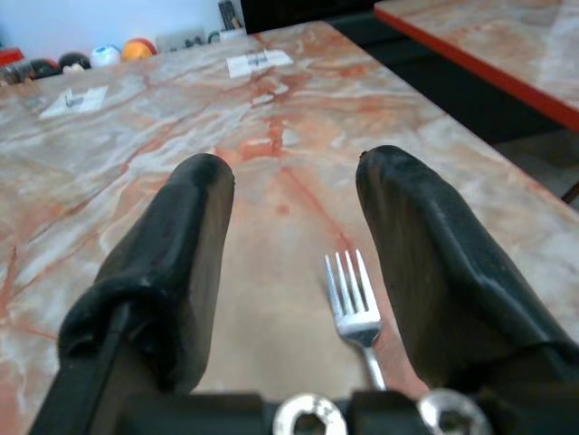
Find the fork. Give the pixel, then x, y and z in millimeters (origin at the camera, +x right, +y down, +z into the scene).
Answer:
(355, 311), at (34, 50, 185)

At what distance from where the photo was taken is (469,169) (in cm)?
27.0

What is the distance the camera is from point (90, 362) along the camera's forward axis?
5.9cm

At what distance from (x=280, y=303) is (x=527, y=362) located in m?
0.144

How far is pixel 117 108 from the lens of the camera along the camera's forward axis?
20.45 inches

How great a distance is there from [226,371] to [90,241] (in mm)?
163

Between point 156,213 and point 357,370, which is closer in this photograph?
point 156,213

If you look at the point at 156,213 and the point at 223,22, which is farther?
the point at 223,22

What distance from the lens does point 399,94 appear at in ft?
1.308

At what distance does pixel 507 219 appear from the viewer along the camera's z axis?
0.223 meters

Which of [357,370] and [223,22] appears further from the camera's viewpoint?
[223,22]

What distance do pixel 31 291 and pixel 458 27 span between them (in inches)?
23.72

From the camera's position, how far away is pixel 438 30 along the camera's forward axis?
1.757ft

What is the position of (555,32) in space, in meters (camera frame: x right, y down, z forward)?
(0.330, -0.220, 0.446)

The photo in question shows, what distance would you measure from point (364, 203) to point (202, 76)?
0.542 meters

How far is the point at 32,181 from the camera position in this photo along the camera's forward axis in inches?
14.57

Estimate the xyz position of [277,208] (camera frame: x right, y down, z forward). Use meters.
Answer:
(-0.007, -0.003, 0.266)

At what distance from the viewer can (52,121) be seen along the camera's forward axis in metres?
0.520
